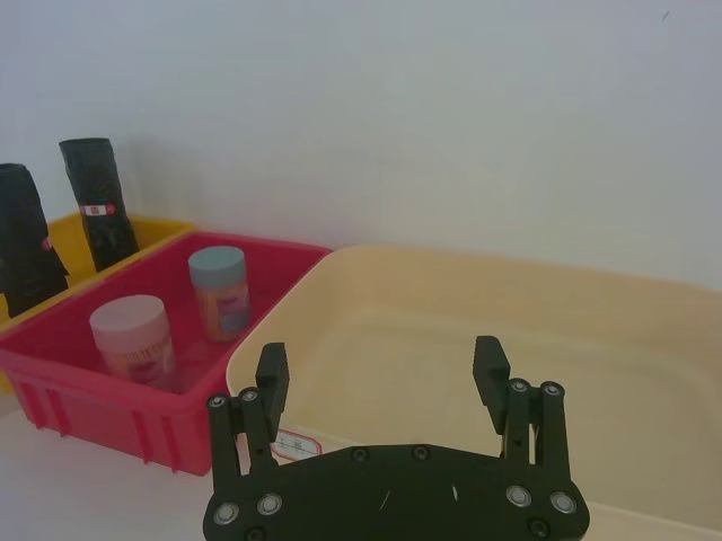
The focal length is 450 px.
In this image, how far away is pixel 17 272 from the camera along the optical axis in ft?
1.242

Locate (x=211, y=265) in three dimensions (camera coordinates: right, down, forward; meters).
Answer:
(-0.132, -0.004, 0.386)

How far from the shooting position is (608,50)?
31.8 centimetres

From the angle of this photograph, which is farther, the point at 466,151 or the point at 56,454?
the point at 466,151

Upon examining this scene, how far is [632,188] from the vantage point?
1.162 feet

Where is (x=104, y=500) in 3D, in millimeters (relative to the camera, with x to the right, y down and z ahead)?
(-163, 146, 276)

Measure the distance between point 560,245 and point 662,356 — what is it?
13.2 centimetres

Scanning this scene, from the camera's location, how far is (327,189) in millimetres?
452

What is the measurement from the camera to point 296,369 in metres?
0.364

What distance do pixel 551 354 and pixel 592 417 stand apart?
7.5 centimetres

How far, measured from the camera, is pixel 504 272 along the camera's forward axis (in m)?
0.413

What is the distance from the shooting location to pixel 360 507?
0.336 ft

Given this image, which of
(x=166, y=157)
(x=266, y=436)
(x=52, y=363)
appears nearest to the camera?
(x=266, y=436)

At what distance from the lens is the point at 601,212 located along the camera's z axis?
1.215ft

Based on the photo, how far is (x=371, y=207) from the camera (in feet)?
1.459

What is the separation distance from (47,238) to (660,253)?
533 mm

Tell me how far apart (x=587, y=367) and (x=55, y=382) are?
0.403 meters

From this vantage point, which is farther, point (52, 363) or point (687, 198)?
point (687, 198)

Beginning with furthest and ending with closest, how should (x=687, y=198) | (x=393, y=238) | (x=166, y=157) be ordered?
(x=166, y=157) → (x=393, y=238) → (x=687, y=198)

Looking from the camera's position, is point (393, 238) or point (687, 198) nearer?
point (687, 198)

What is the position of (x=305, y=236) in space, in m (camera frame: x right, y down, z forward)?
(-0.063, -0.037, 0.482)

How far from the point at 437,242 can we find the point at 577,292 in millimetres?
135

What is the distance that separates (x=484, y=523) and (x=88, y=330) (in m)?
0.376
